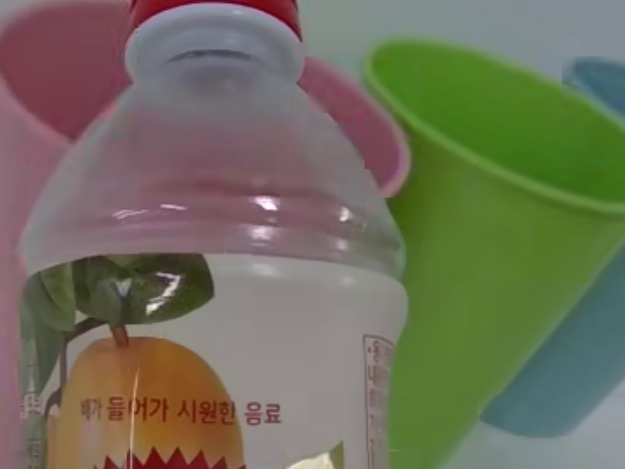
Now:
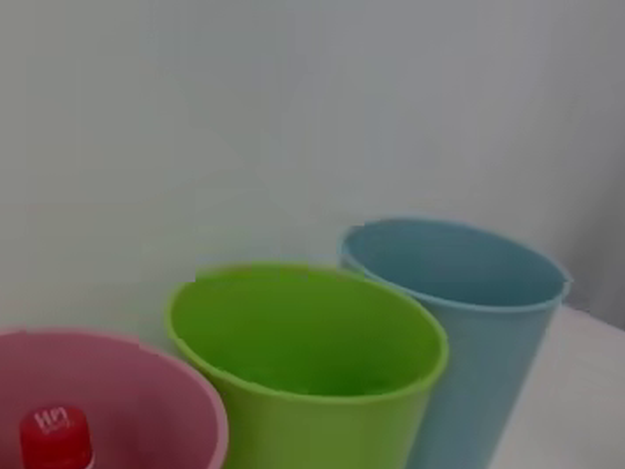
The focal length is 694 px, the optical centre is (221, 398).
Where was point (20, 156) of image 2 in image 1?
out of view
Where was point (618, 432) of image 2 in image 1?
out of view
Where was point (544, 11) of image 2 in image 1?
out of view
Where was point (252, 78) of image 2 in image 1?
out of view
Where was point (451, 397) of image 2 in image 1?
out of view
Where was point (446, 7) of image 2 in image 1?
out of view
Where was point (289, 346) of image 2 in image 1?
[491, 133]
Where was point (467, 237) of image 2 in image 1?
out of view
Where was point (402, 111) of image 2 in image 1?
out of view
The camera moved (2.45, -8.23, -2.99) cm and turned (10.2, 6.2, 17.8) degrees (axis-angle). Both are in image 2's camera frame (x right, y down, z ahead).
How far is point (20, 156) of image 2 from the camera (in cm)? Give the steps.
Same point in image 1: out of view, so can't triangulate
Estimated depth: about 39.6 cm
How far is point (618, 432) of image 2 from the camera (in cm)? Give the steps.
Same point in image 1: out of view, so can't triangulate
Estimated depth: about 74.7 cm
